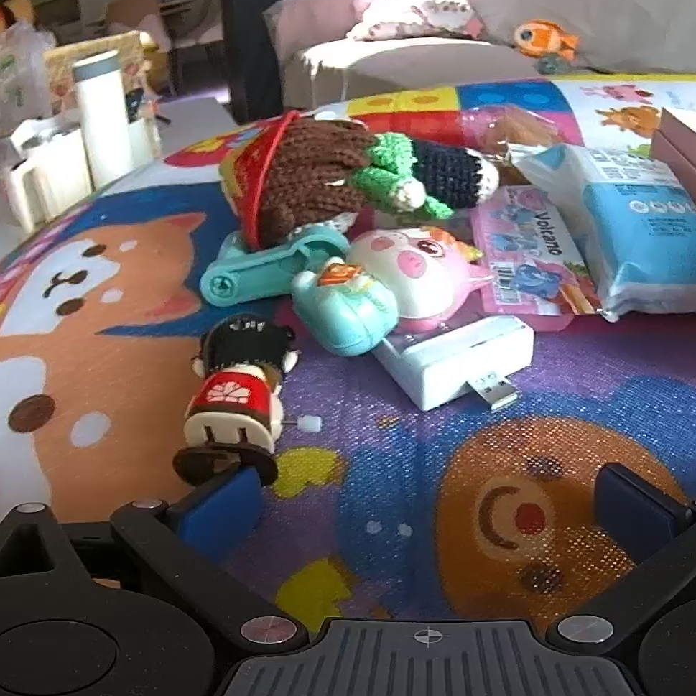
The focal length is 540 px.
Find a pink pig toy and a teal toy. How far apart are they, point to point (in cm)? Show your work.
Pink pig toy: at (424, 279), depth ≈ 17.7 cm
Teal toy: at (342, 307), depth ≈ 17.1 cm
Offset in the image plane ≈ 2.8 cm
Depth offset = 17.7 - 17.1 = 0.6 cm
Distance = √(offset in the image plane² + depth offset²) = √(2.8² + 0.6²) = 2.9 cm
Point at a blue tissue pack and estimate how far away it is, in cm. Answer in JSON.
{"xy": [640, 228], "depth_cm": 20.8}
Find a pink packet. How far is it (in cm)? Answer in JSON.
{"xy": [525, 265], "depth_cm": 21.6}
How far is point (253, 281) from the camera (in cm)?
22.8
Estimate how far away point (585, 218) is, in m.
0.220
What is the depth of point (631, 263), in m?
0.199
